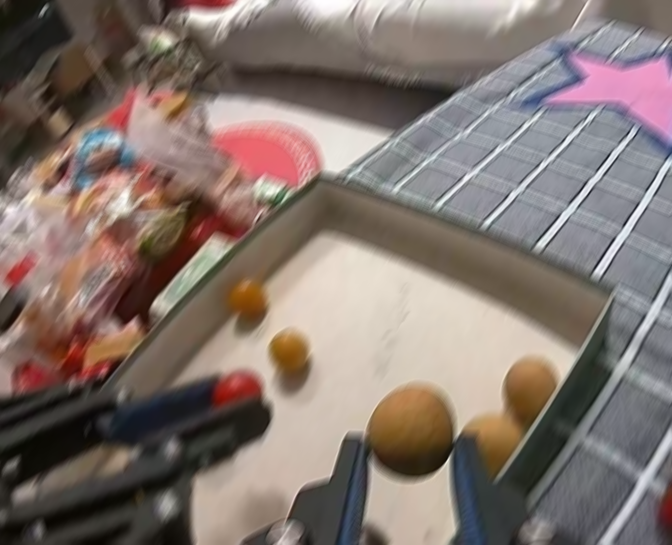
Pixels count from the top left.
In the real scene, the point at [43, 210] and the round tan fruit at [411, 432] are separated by eighty-nine centimetres, point to point.
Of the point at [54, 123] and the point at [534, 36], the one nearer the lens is the point at [534, 36].
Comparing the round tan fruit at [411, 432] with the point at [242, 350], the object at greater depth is the point at [242, 350].
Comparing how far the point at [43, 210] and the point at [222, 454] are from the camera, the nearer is the point at [222, 454].
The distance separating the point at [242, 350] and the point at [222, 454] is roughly thirteen centimetres.
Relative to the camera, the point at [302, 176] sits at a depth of seventy-five centimetres.
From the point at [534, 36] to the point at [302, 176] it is sixty-one centimetres.
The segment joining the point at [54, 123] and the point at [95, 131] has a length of three hundred ninety-eight centimetres.
